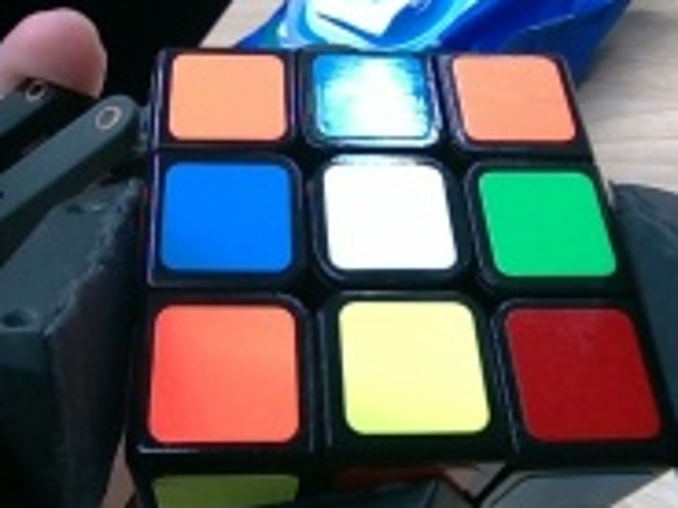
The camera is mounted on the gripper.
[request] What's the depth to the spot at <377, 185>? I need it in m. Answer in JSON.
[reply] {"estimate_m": 0.102}
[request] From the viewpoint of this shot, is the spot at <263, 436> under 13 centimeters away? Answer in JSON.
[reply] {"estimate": true}
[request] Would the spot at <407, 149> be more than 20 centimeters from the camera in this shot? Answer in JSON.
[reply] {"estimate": false}
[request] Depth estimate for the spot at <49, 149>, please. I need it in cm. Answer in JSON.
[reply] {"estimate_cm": 13.7}
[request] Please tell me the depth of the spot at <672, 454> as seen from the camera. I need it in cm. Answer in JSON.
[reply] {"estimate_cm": 8.7}
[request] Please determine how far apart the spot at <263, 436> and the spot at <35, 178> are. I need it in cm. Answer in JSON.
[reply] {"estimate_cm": 7.6}
